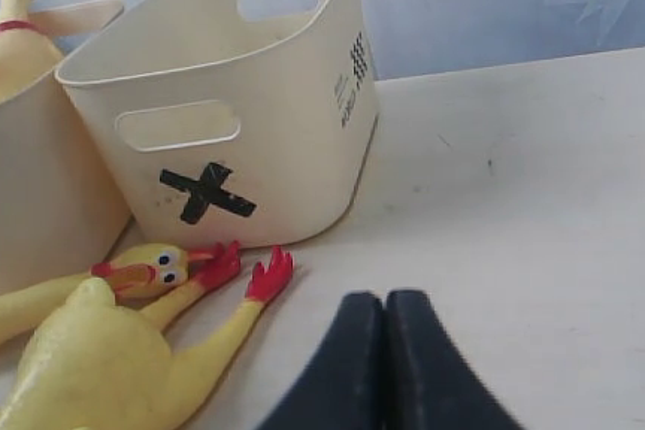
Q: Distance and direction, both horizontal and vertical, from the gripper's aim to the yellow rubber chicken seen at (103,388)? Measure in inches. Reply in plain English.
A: You point straight at the yellow rubber chicken seen at (103,388) after moving 4.9 inches to the left and 5.8 inches down.
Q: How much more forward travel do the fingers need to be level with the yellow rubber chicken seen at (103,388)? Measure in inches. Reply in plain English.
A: Counting only the direction the gripper points, the yellow rubber chicken seen at (103,388) is ahead of the jaw tips by 7.0 inches.
